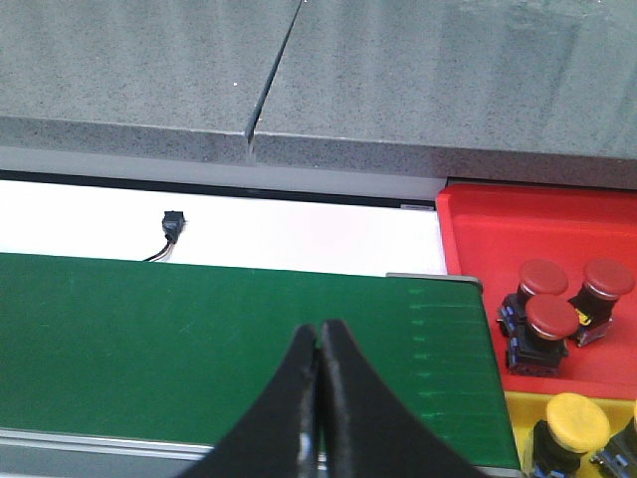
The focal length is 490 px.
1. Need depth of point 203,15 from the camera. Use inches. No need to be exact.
Maybe 30 inches.
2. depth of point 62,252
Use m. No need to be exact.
Somewhere near 0.52 metres.
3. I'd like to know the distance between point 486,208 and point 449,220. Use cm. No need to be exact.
Close to 7 centimetres.
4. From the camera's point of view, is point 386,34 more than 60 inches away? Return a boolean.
false
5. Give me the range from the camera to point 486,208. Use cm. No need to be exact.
56 centimetres or so.
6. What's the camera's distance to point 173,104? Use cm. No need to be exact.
Estimated at 56 centimetres.
